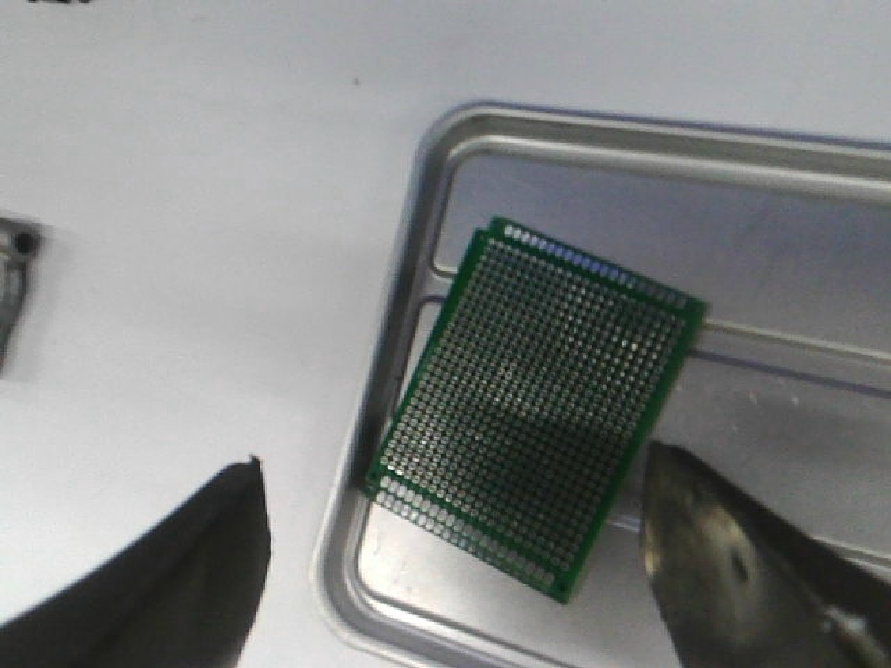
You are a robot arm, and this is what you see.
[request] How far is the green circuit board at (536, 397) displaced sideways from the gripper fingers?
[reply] 0.022m to the right.
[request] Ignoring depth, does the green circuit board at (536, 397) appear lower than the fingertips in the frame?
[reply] No.
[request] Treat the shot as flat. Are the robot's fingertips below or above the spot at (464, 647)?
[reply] Above.
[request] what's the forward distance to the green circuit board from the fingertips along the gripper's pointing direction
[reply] 0.065m.
